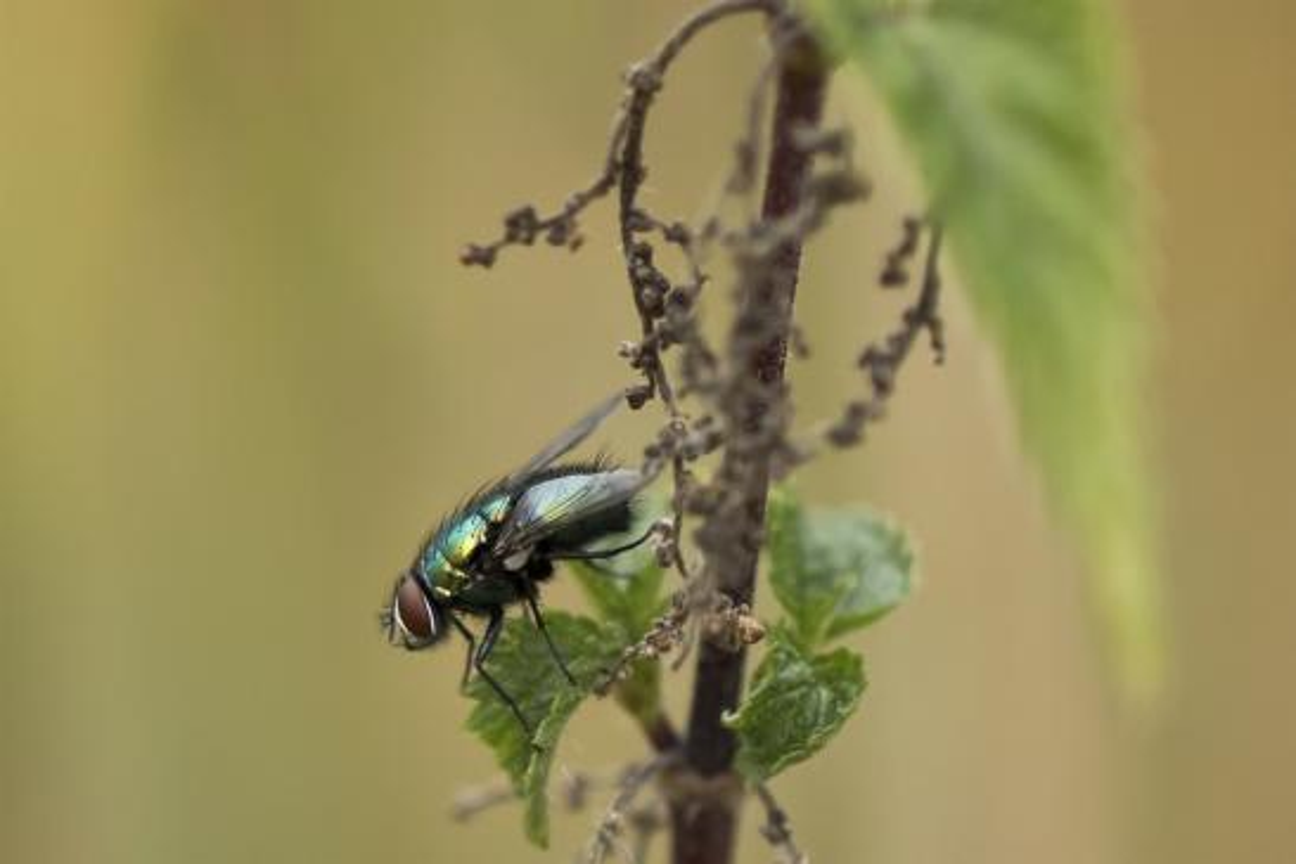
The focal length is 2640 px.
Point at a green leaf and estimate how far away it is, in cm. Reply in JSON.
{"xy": [536, 701], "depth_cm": 7.3}
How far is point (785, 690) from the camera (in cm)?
7.0
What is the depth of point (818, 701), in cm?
7.0
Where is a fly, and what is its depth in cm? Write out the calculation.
Location: (512, 550)
Edges: (408, 649), (621, 401)
Size in pixels = √((621 − 408)² + (649 − 401)²) = 327 px
Physical size ≈ 1.0 cm
Distance = focal length × physical size ÷ size in pixels = 2640 × 1.0 ÷ 327 = 8.1 cm
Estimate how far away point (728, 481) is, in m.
0.063
